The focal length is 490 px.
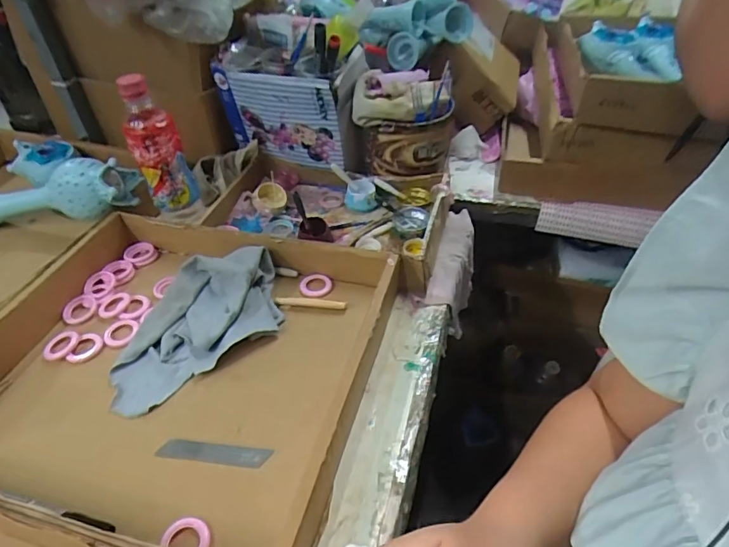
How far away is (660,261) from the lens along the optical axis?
211 millimetres

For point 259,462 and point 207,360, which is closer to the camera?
point 259,462

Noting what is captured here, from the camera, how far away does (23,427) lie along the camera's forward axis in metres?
0.448

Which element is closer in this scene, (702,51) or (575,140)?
(702,51)

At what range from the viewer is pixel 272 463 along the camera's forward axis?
0.416 meters

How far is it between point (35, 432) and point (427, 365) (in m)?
0.370

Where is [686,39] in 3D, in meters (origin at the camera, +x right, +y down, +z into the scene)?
(0.240, -0.175, 0.364)

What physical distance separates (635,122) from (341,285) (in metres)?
0.403

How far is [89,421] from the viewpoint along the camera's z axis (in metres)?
0.452

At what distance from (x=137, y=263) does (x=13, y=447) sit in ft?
0.813

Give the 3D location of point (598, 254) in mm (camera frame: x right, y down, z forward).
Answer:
(425, -34, 889)

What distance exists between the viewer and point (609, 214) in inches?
26.62

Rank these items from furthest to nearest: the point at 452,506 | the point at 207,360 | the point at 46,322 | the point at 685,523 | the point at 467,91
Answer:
1. the point at 452,506
2. the point at 467,91
3. the point at 46,322
4. the point at 207,360
5. the point at 685,523

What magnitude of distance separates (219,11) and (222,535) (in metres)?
0.555

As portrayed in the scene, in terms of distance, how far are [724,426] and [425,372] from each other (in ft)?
0.977

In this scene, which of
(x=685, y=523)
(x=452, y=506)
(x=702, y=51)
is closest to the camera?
(x=685, y=523)

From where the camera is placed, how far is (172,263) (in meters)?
0.629

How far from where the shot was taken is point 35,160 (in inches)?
27.22

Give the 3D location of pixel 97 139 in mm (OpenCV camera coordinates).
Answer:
(-420, -211, 770)

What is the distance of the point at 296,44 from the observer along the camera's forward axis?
63.4cm

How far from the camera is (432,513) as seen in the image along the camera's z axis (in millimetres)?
1065

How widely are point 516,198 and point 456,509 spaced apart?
28.22 inches
